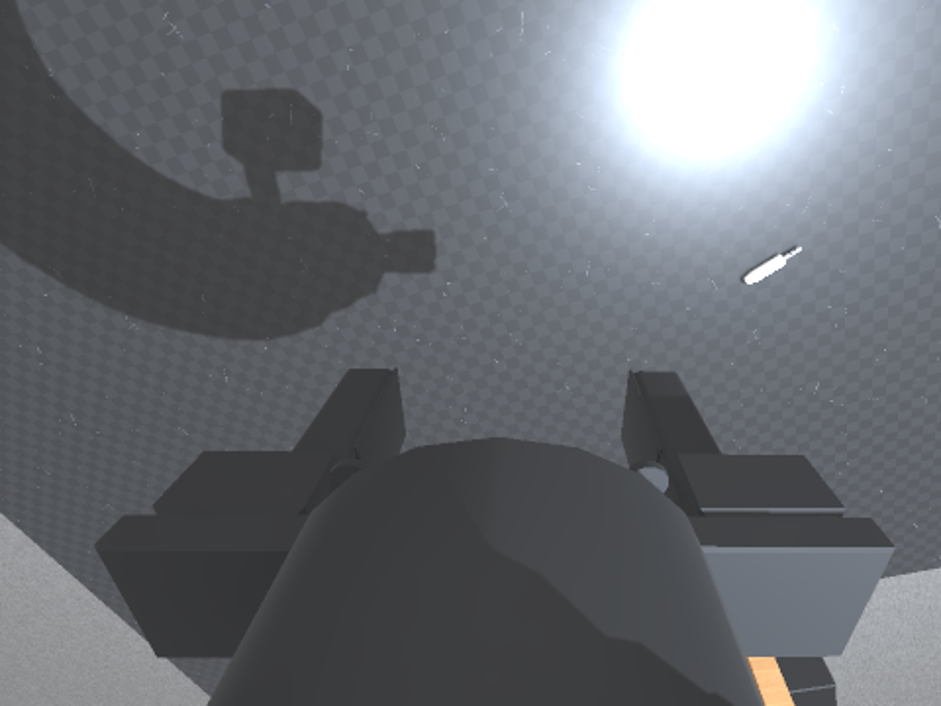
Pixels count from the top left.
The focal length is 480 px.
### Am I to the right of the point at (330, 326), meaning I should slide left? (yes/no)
Yes

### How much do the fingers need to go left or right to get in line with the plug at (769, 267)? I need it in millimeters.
Right 176 millimeters

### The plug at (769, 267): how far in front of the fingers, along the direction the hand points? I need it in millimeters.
Approx. 242 millimeters

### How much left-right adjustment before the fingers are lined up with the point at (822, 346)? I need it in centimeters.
Right 23.7 centimeters

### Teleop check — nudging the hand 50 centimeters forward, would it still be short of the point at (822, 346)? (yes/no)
No

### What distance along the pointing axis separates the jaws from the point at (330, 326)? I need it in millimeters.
Approx. 259 millimeters

